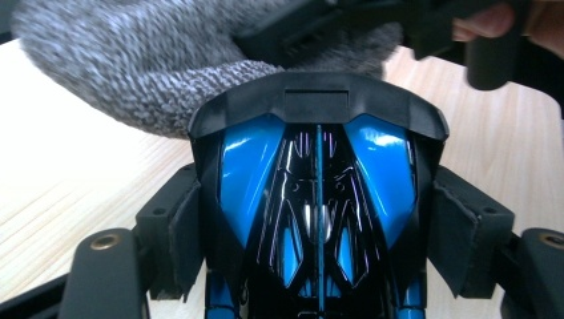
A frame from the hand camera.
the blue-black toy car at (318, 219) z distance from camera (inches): 2.9
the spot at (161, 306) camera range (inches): 7.0
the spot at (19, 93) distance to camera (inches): 11.3
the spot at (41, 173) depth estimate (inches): 9.1
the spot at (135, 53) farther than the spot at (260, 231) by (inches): 1.0
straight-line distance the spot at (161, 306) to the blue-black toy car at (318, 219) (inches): 6.0
